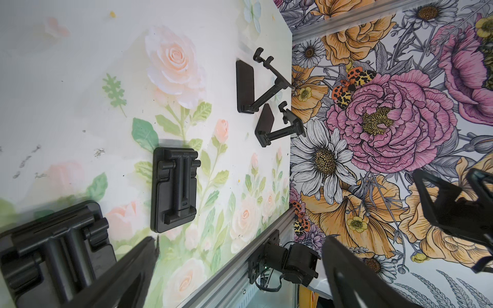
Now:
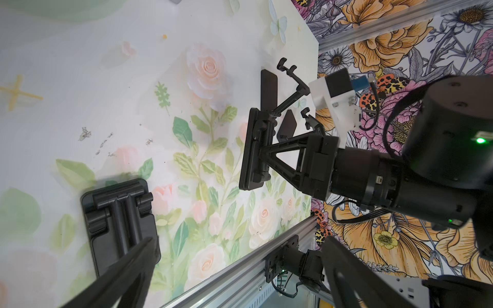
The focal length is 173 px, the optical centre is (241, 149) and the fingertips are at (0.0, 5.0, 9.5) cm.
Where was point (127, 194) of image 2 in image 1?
[68, 228]
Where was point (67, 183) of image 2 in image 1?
out of view
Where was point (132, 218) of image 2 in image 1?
[78, 256]
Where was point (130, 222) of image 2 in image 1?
[76, 262]
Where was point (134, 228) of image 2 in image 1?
[83, 268]
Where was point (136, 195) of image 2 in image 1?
[82, 226]
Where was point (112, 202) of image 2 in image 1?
[44, 243]
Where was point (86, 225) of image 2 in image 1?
[6, 281]
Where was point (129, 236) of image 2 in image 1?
[75, 280]
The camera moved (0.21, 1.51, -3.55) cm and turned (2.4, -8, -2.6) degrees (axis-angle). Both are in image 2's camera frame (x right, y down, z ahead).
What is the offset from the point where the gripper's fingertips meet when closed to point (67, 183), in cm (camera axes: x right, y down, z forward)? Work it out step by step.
Match in image 1: out of view, so can't triangulate
Depth by eye ≈ 18.8 cm
Right of the camera ≈ -18.9 cm
Down from the camera ≈ 3.5 cm
Offset = (right, down, depth) − fingertips = (-18.9, 3.5, 18.8) − (0.0, 5.0, 9.5) = (-18.9, -1.5, 9.3) cm
Would closing now pinch that exact spot? no
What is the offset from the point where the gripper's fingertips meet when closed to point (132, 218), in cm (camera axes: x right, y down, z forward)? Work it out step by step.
Match in image 1: (78, 256)
Lens distortion: small
Without the rotation = (78, 256) rotated by (-2.4, 8, 2.6) degrees = (111, 247)
Shift in y = 247 − 218 = 29 px
Pixels from centre = 247 − 149 = 98 px
Depth = (focal length × move down − pixels from centre × move ahead) ÷ shift = (173 × 1.51 − 98 × (-3.55)) ÷ 29 = (261.23 − (-347.9)) ÷ 29 = 609.13 ÷ 29 = 21.0 cm
Right of the camera ≈ -13.2 cm
Down from the camera ≈ 7.9 cm
Offset = (right, down, depth) − fingertips = (-13.2, 7.9, 21.0) − (0.0, 5.0, 9.5) = (-13.2, 2.9, 11.5) cm
Would closing now pinch that exact spot? no
